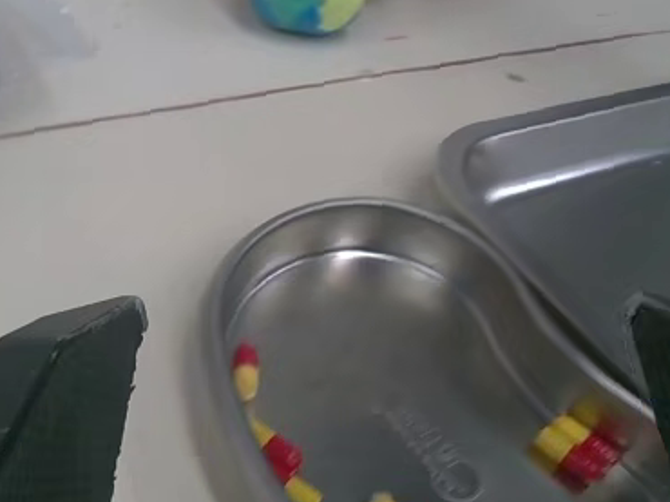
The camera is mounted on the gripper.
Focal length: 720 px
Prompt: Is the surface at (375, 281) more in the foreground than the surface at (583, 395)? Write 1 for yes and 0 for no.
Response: 0

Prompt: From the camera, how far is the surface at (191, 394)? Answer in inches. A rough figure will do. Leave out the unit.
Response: 8

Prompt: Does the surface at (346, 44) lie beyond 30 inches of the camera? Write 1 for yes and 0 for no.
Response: 0

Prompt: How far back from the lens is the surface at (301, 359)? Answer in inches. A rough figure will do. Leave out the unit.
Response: 9

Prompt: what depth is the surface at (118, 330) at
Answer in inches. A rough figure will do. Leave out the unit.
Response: 4

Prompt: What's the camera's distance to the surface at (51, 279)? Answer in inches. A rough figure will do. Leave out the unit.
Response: 9

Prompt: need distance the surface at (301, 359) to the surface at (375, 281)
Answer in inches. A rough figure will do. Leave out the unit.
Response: 2

